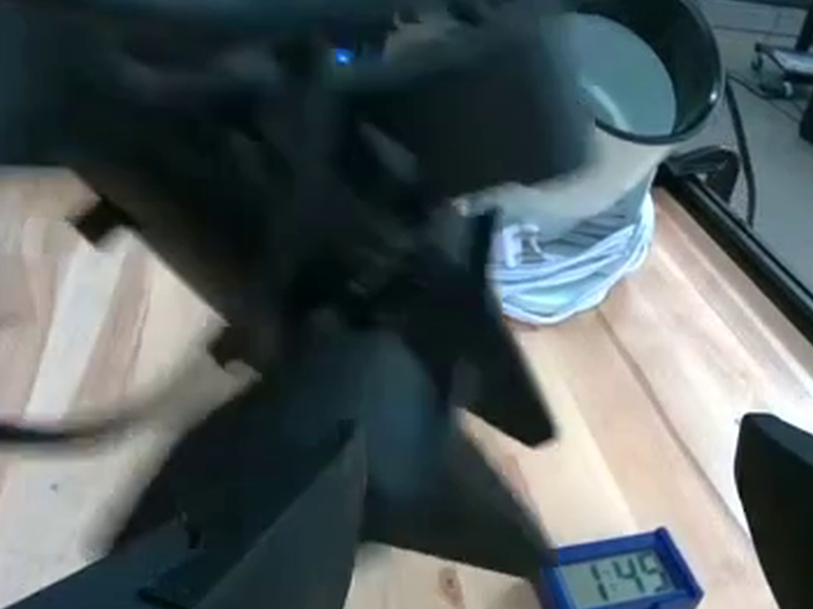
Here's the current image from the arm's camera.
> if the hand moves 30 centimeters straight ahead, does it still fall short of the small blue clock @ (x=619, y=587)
nope
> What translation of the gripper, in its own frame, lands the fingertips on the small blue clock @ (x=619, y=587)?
Move the gripper 1.5 inches to the right, 5.8 inches down and 6.0 inches forward.
